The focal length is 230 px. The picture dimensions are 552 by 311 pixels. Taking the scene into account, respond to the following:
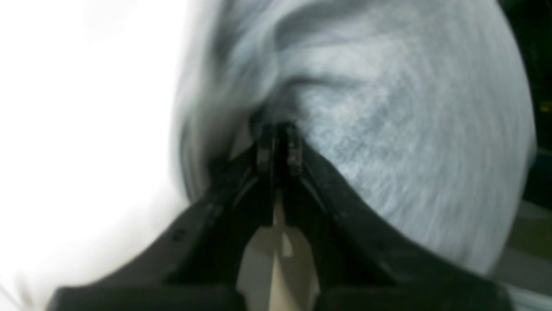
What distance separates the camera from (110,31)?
8.4 cm

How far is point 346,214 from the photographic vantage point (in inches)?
2.52

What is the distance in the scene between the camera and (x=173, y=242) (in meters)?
0.059

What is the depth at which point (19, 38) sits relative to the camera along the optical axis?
7.3 centimetres

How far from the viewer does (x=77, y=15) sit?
0.264 ft

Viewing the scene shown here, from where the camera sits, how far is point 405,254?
5.3 centimetres

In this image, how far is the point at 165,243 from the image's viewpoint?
59 millimetres

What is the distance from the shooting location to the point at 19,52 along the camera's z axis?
0.073 meters

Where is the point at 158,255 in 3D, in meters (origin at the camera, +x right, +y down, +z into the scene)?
(-0.029, 0.023, 0.056)

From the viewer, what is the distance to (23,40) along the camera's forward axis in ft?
0.241
